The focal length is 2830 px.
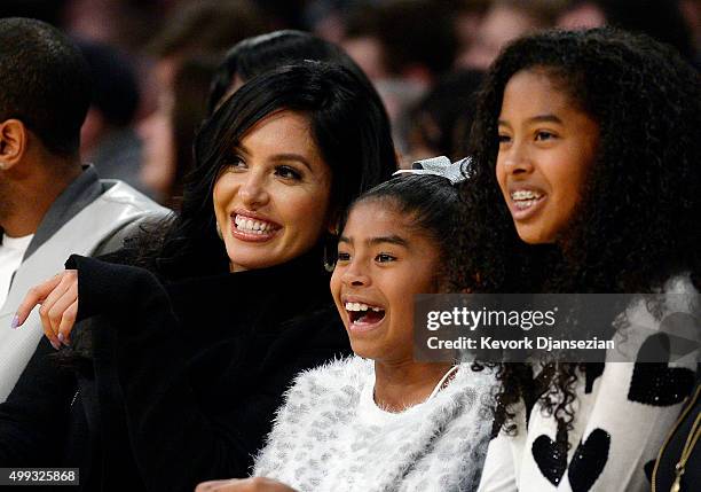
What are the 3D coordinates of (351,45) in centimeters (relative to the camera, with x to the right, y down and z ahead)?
(0, -83, 1178)

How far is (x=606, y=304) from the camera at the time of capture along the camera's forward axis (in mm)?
4480

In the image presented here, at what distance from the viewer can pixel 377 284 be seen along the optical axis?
5.44m

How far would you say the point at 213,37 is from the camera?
445 inches

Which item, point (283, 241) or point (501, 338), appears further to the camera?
point (283, 241)

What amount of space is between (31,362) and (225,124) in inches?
27.8

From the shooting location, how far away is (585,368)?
4.52 m

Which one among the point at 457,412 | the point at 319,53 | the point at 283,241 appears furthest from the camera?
the point at 319,53

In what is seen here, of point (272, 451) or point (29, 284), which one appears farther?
point (29, 284)

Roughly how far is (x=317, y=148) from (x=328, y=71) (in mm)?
246

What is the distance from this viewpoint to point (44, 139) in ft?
24.3

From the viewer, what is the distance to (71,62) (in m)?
7.54

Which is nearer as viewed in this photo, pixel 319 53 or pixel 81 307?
pixel 81 307

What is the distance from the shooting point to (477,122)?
5090mm

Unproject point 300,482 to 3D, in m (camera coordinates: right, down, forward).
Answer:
(-0.10, 0.45, 5.43)

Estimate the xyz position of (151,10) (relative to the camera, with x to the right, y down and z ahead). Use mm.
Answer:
(-1017, -1202, 14484)

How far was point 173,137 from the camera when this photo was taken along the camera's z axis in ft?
31.6

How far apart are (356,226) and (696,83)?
115 cm

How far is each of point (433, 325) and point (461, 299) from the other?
28 centimetres

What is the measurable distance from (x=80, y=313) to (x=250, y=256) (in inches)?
35.2

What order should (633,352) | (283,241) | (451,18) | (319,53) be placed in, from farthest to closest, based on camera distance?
1. (451,18)
2. (319,53)
3. (283,241)
4. (633,352)

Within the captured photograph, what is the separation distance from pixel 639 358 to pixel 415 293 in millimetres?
1131

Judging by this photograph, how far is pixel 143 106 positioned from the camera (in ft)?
43.3
